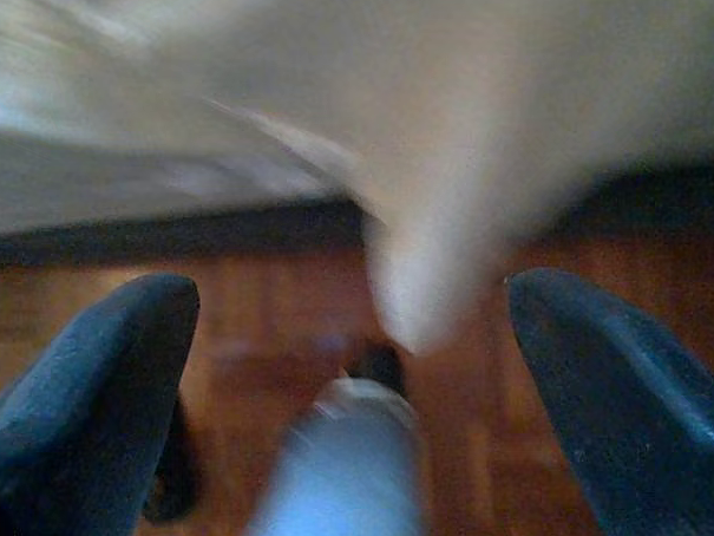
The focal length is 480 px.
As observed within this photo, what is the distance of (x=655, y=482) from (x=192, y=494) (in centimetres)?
71.2

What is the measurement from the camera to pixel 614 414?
7.0 cm

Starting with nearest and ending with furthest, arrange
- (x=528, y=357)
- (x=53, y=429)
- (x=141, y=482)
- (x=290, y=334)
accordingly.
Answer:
(x=53, y=429), (x=141, y=482), (x=528, y=357), (x=290, y=334)

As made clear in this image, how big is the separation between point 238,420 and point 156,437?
2.010ft

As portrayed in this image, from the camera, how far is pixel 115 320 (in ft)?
0.23

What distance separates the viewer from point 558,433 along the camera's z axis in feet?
0.29

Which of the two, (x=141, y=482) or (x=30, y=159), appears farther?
(x=30, y=159)

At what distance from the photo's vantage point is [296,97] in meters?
0.17

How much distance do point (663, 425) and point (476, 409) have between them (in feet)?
1.94

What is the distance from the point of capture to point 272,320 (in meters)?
0.65

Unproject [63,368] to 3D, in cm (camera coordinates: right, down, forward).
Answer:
(-3.9, 1.3, 6.2)

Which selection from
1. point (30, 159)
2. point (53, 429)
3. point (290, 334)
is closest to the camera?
point (53, 429)

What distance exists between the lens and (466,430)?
0.62m

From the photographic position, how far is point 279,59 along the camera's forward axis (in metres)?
0.15

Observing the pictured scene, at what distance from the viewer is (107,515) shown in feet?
0.22

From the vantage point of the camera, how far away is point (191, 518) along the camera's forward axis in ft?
2.16

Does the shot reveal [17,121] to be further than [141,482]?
Yes

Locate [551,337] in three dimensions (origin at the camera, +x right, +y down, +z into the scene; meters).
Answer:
(0.036, 0.013, 0.088)

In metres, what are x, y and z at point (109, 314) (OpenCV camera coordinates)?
(-0.038, 0.007, 0.072)

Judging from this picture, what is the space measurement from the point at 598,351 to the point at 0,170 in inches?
13.16

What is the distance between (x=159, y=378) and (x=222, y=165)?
0.22m

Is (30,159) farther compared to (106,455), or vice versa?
(30,159)

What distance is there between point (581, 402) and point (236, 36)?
136 millimetres
